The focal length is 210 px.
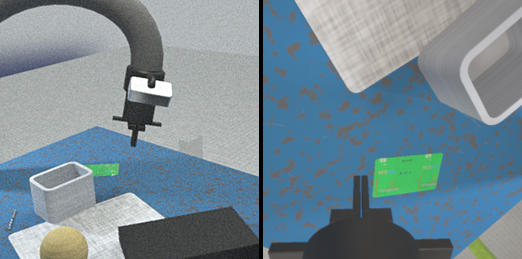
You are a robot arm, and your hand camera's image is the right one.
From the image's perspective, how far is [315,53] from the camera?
0.566 feet

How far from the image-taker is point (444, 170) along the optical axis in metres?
0.283

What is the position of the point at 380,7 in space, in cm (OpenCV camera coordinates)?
(-1.0, -10.2, 17.7)

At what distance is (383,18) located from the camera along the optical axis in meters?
0.182

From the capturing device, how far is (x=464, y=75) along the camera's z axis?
15.8 centimetres

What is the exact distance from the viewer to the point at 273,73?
16.6 centimetres

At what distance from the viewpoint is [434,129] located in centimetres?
25.1

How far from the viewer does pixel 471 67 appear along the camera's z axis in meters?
0.230

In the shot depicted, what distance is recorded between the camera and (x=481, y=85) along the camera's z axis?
8.89 inches

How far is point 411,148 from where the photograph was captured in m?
0.249
